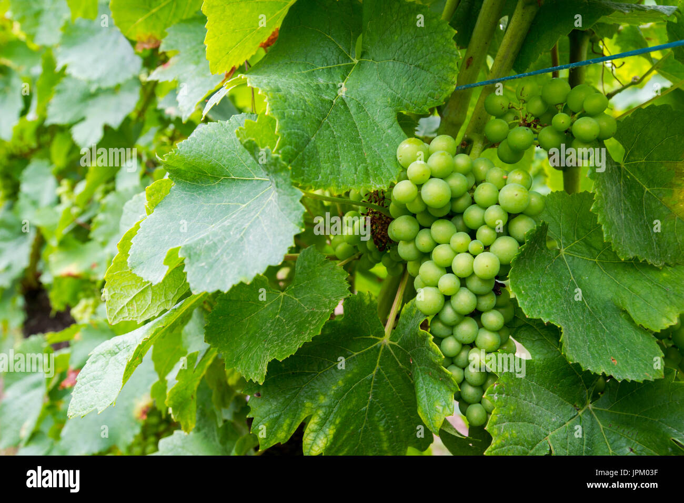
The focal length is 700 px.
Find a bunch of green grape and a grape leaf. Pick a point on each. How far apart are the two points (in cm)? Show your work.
Bunch of green grape: pixel (461, 254), depth ~ 34.5 cm
Grape leaf: pixel (348, 388), depth ~ 37.6 cm
Difference across the image ~ 9.1 cm
Depth difference = 37.6 - 34.5 = 3.1 cm
Straight-line distance = sqrt(difference across the image**2 + depth difference**2) = sqrt(9.1**2 + 3.1**2) = 9.6 cm
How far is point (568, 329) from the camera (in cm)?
33.5
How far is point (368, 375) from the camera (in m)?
0.378
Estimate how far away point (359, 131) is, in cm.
34.2
